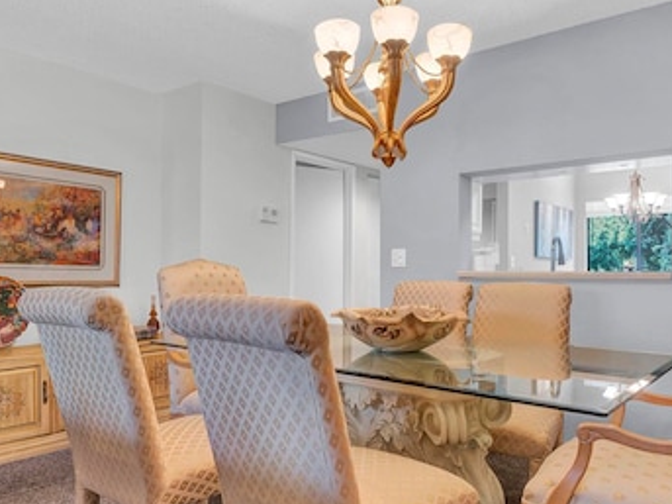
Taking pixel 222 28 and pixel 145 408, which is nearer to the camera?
pixel 145 408

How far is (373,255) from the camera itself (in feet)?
19.5

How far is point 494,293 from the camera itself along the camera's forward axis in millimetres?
2739

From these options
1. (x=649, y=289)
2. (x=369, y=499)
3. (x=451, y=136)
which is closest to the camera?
(x=369, y=499)

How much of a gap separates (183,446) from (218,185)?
2.69m

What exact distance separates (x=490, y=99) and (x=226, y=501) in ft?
9.22

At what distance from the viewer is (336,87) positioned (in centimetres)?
223

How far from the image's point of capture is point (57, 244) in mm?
3782

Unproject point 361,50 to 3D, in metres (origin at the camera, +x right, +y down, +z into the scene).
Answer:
(0.17, -1.23, 3.47)

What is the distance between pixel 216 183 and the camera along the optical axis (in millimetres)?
4205

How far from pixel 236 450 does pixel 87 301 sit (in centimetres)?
57

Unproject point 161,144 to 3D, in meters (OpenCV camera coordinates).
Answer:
(-1.32, -0.82, 4.43)

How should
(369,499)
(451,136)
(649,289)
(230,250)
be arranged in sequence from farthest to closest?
(230,250) > (451,136) > (649,289) > (369,499)

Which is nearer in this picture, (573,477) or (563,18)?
(573,477)

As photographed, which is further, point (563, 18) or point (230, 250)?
point (230, 250)

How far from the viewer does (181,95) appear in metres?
4.31

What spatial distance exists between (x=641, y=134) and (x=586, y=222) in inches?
138

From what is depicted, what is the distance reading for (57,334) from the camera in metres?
1.71

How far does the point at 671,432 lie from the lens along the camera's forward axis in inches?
107

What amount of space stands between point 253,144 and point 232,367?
346 centimetres

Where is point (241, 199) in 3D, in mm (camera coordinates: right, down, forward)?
(-708, -399, 4379)

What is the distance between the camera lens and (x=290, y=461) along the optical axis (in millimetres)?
1222

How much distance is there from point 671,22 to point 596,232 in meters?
3.48
